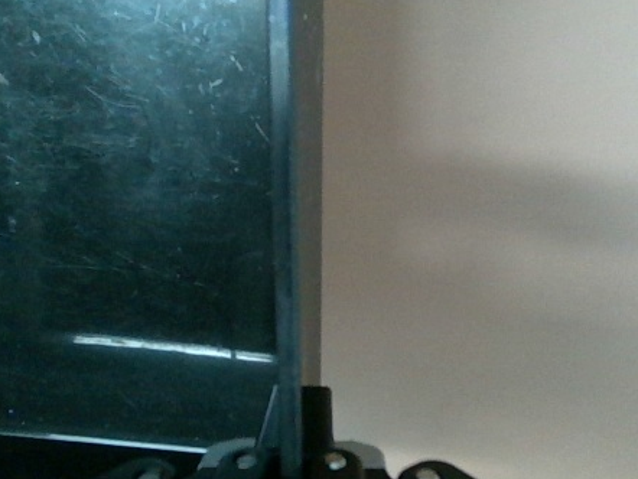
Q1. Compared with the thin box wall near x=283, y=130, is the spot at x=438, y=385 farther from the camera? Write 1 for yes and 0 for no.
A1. 1

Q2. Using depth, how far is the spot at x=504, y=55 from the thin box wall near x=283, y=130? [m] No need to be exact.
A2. approximately 0.21 m

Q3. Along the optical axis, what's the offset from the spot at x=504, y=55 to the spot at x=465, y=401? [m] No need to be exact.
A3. approximately 0.06 m

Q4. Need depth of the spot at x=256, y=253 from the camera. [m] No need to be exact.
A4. approximately 0.20 m

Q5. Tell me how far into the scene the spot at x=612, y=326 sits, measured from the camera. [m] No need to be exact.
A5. approximately 0.30 m

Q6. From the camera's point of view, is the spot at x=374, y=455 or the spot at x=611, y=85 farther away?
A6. the spot at x=611, y=85

